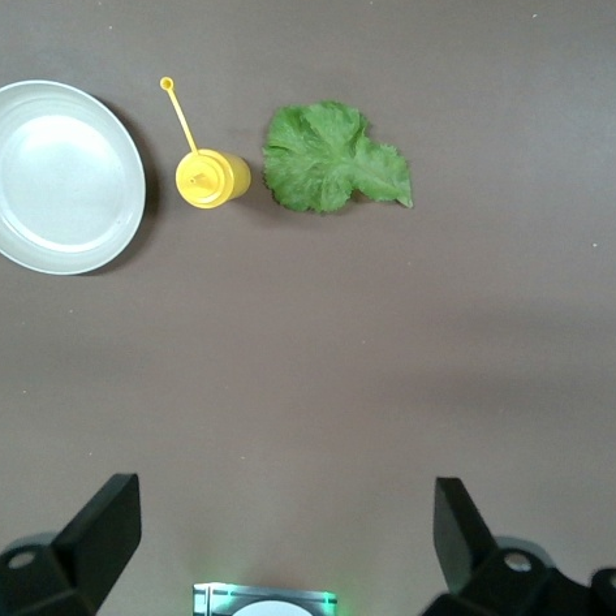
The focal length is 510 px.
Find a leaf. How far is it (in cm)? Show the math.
Location: (319, 156)
Edges: (264, 160), (396, 152)
Apparent size = sqrt((396 - 264)**2 + (160 - 152)**2) = 132 px
Real size ~ 14.0 cm
Distance = focal length * real size / apparent size = 510 * 14.0 / 132 = 54.1 cm
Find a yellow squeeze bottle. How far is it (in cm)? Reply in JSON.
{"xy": [212, 179], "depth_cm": 40.3}
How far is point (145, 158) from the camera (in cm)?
54.4
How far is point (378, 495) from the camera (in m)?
0.644
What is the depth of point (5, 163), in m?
0.538
